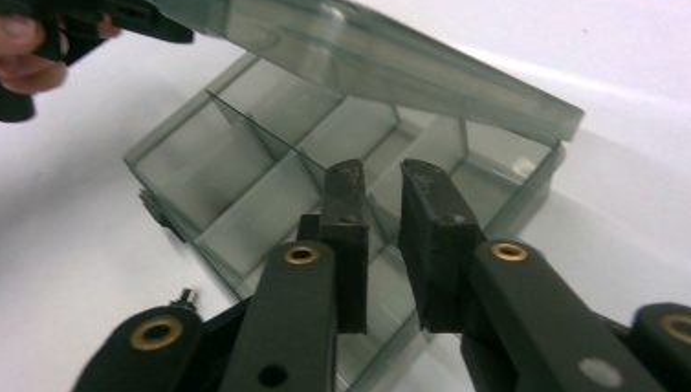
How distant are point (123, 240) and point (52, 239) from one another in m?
0.070

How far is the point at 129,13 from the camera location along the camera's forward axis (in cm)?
20.4

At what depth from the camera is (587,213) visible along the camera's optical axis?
0.175m

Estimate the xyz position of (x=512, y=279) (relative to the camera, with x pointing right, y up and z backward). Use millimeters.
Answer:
(28, -14, -67)

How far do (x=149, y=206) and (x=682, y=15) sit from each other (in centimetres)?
31.2

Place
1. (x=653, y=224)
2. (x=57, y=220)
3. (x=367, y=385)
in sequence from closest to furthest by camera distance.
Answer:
(x=367, y=385)
(x=653, y=224)
(x=57, y=220)

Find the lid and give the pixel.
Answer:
(360,46)

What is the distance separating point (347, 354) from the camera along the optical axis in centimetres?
17.1

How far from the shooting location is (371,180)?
0.731 feet

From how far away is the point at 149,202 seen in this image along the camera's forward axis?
0.214m

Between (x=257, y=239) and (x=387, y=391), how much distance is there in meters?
0.096

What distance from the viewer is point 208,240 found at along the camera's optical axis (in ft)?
0.606

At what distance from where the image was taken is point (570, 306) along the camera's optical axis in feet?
0.197

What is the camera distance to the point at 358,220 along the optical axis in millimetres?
82

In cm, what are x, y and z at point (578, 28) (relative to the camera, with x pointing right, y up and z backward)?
(14.1, 10.2, -23.9)

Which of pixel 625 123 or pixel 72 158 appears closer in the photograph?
pixel 625 123

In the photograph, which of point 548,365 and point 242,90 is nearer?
point 548,365

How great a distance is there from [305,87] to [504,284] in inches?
7.79
